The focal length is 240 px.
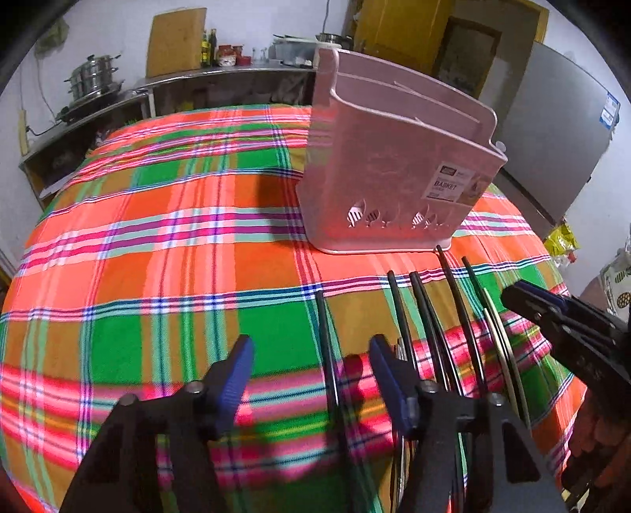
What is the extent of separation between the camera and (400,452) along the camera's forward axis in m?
0.10

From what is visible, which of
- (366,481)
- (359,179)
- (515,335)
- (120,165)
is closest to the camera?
(366,481)

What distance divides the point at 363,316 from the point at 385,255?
0.201 ft

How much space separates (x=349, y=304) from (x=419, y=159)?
10.4 cm

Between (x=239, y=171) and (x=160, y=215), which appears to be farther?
(x=239, y=171)

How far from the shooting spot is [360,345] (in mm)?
143

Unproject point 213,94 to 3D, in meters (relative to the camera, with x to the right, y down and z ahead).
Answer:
(-0.582, -1.059, 1.031)

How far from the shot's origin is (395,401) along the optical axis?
0.07 meters

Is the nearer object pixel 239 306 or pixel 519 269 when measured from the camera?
pixel 239 306

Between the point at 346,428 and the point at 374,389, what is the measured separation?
0.03 meters

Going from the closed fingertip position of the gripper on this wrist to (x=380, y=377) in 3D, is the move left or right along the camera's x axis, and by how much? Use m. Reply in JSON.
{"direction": "right", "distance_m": 0.028}

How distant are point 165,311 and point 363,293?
13.1 centimetres

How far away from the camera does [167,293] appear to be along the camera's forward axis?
137 mm

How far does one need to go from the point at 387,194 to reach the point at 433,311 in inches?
3.57

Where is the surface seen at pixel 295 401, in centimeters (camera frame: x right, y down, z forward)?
(-0.9, 6.8, 11.9)

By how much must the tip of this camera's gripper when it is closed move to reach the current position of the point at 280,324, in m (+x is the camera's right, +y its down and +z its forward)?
(-0.019, -0.006, 0.012)

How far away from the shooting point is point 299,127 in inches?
11.50

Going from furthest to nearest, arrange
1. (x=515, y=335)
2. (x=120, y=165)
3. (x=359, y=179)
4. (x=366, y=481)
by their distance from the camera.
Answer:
1. (x=120, y=165)
2. (x=515, y=335)
3. (x=359, y=179)
4. (x=366, y=481)

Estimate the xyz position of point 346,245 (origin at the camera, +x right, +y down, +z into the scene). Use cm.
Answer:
(2.6, -2.3, 18.3)

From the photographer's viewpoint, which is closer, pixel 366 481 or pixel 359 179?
pixel 366 481

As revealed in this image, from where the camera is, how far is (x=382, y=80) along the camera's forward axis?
14.9 cm

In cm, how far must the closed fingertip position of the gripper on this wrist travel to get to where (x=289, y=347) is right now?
1.6

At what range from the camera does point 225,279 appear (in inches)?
5.98

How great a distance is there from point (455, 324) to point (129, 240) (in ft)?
0.87

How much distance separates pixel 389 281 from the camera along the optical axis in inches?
6.85

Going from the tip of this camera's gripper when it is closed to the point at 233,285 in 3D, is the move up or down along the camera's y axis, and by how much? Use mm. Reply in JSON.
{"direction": "up", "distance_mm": 29}

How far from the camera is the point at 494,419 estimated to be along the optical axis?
0.05 metres
